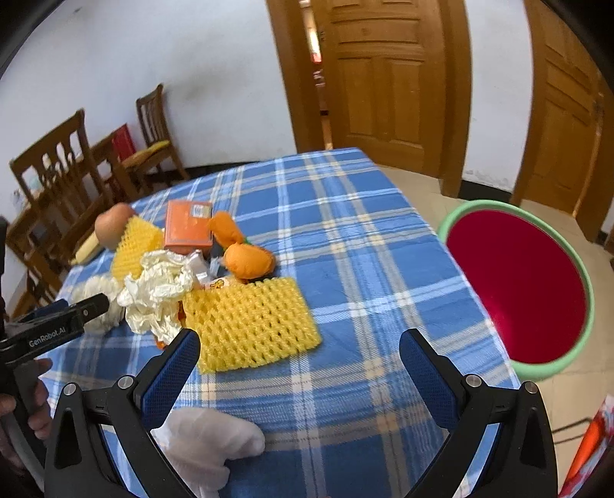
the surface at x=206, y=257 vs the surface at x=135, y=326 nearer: the surface at x=135, y=326
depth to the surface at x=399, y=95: 1.05 meters
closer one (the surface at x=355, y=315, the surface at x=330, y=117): the surface at x=355, y=315
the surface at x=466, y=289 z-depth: 0.16 meters
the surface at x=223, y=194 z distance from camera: 0.33 meters
